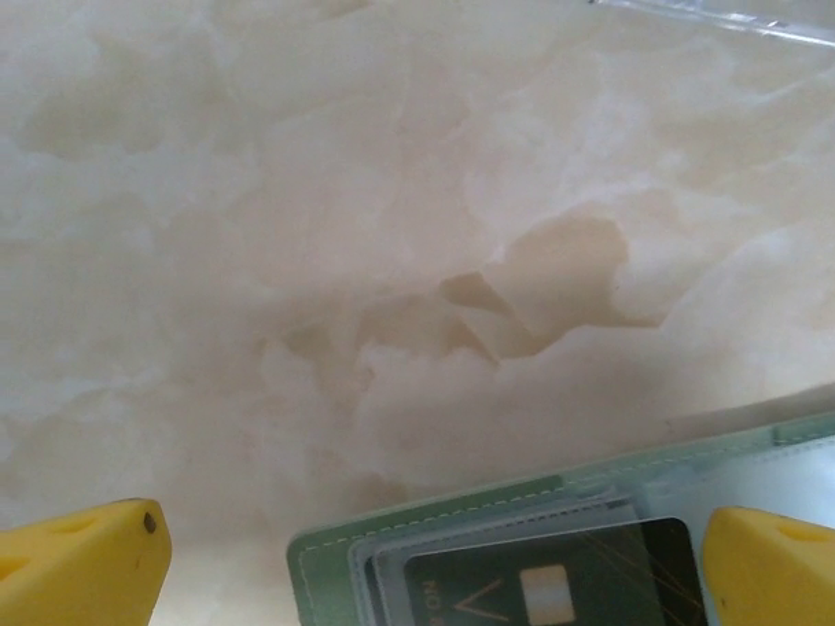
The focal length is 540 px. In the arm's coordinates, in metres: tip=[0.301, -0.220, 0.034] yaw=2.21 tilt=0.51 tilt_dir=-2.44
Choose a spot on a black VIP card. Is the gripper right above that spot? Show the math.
Black VIP card: at (599, 593)
Going straight down, the gripper lands at: (437, 511)
Gap right in the image ≈ 0.031 m
Gap up in the image ≈ -0.015 m
Image right, in the arm's axes = (cos(yaw), sin(yaw)) = (cos(2.21), sin(2.21)) = (-0.597, 0.803)
Image up, in the arm's axes = (-sin(yaw), cos(yaw)) = (-0.803, -0.597)
Move = gap right × image right + gap up × image up = 0.031 × (-0.597, 0.803) + (-0.015) × (-0.803, -0.597) = (-0.006, 0.034) m
New position = tip + move = (0.301, -0.220) + (-0.006, 0.034) = (0.295, -0.186) m
Distance to move = √((-0.006)² + 0.034²) = 0.035 m
Lined up (within 0.02 m)? 0.035 ≥ 0.02, so no
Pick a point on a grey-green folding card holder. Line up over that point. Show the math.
Grey-green folding card holder: at (547, 566)
Going straight down, the gripper lands at: (437, 511)
Gap right in the image ≈ 0.021 m
Gap up in the image ≈ -0.010 m
Image right, in the arm's axes = (cos(yaw), sin(yaw)) = (cos(2.21), sin(2.21)) = (-0.597, 0.803)
Image up, in the arm's axes = (-sin(yaw), cos(yaw)) = (-0.803, -0.597)
Move = gap right × image right + gap up × image up = 0.021 × (-0.597, 0.803) + (-0.010) × (-0.803, -0.597) = (-0.005, 0.023) m
New position = tip + move = (0.301, -0.220) + (-0.005, 0.023) = (0.296, -0.197) m
Distance to move = √((-0.005)² + 0.023²) = 0.024 m
Lined up before moving (within 0.02 m)? 0.024 ≥ 0.02, so no
